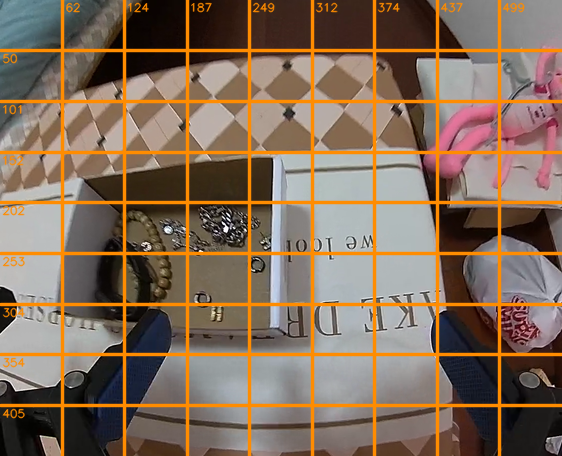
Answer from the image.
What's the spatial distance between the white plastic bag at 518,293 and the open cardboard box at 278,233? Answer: About 56.8 cm
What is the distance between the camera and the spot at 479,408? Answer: About 6.7 cm
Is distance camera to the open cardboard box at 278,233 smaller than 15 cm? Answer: No
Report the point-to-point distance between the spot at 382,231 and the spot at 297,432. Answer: About 18.5 cm
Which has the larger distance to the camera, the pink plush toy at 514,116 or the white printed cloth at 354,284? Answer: The pink plush toy
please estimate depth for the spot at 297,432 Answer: About 20.8 cm
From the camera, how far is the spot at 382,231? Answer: About 26.5 cm
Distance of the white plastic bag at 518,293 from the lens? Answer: About 48.4 cm
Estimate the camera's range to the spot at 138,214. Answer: About 28.4 cm
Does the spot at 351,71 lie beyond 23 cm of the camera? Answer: Yes
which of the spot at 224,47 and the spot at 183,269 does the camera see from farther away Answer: The spot at 224,47
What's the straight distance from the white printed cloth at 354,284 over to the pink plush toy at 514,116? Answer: About 60.9 cm
